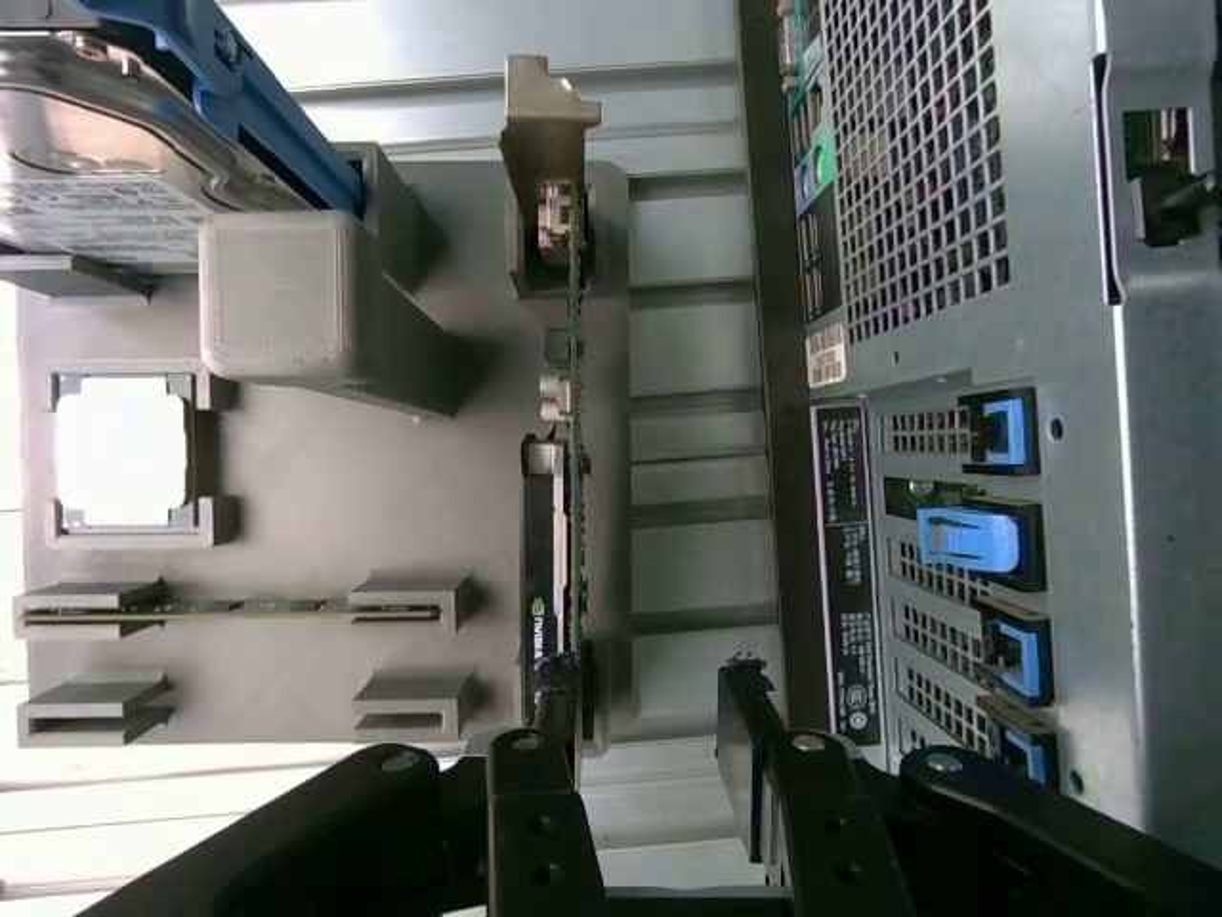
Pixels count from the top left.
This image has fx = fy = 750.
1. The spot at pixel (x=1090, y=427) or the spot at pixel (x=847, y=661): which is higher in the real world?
the spot at pixel (x=1090, y=427)
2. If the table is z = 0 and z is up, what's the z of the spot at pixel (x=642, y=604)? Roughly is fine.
0 cm
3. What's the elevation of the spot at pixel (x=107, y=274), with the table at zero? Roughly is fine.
3 cm
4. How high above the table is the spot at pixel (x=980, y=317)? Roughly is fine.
13 cm
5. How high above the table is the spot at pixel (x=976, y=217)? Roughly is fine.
13 cm
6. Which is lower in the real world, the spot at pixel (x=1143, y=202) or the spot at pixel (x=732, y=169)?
the spot at pixel (x=732, y=169)
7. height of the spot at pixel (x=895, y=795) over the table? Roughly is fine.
18 cm
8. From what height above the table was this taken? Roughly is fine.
28 cm
